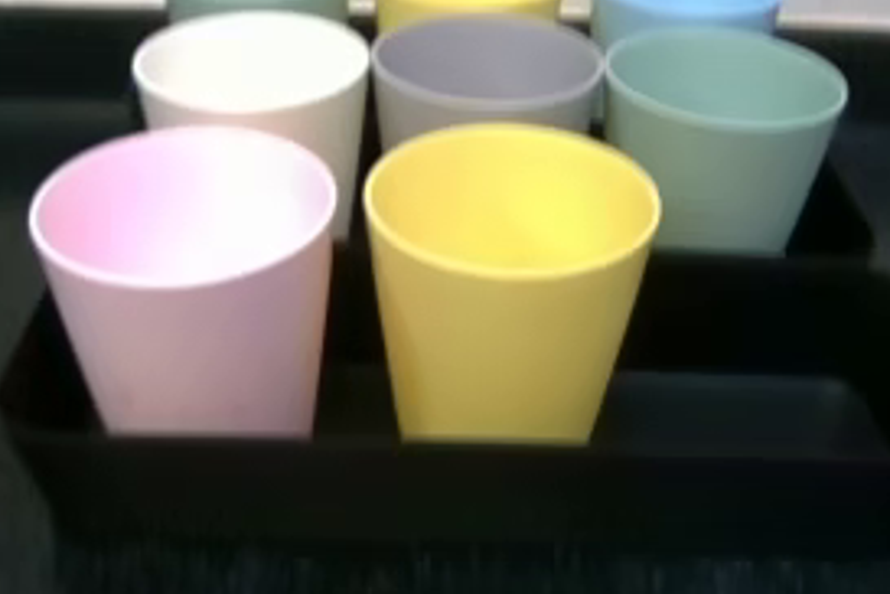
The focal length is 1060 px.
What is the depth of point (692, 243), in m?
0.341
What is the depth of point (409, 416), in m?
0.284
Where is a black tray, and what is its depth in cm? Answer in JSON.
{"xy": [800, 419], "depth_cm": 33.4}
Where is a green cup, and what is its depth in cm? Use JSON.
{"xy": [757, 86], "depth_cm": 37.2}
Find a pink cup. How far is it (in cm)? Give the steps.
Pixel: (184, 213)
Endpoints: (182, 128), (182, 432)
Apparent size = 432 − 128 = 304 px
Real size ≈ 8.1 cm
Distance from the camera = focal length × real size / apparent size = 1060 × 8.1 / 304 = 28.2 cm
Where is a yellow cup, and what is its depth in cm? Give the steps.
Pixel: (510, 210)
Endpoints: (508, 437), (515, 124)
Apparent size = √((515 − 508)² + (437 − 124)²) = 313 px
Real size ≈ 8.5 cm
Distance from the camera = focal length × real size / apparent size = 1060 × 8.5 / 313 = 28.8 cm
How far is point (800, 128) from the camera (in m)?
0.317
